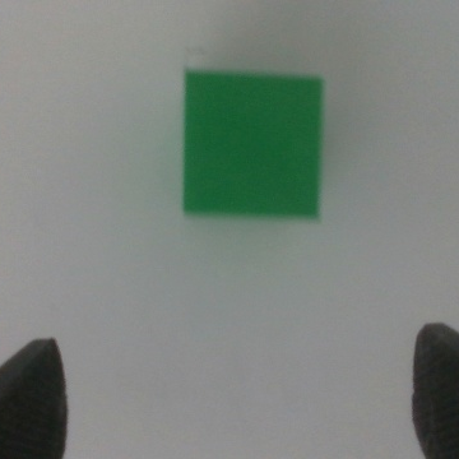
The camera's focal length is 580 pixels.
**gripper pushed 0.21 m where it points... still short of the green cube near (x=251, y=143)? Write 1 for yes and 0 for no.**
0

